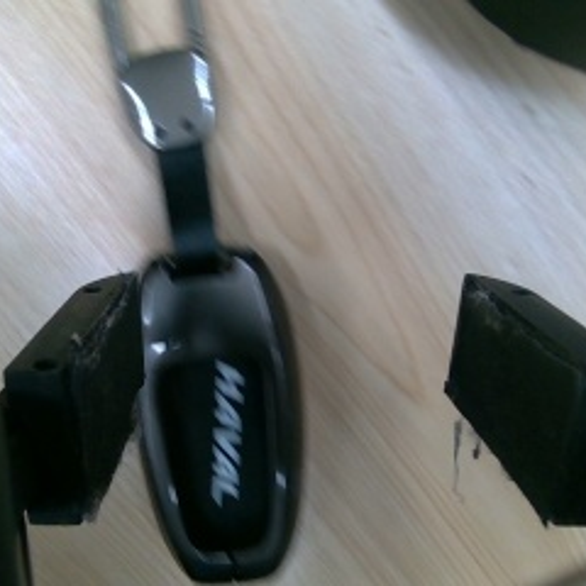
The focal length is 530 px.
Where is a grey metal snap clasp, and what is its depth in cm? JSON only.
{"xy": [164, 79], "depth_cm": 11.5}
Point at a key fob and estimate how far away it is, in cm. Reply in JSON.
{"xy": [218, 399], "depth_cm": 12.1}
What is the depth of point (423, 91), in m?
0.126
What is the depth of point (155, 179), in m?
0.129
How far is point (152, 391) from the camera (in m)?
0.120
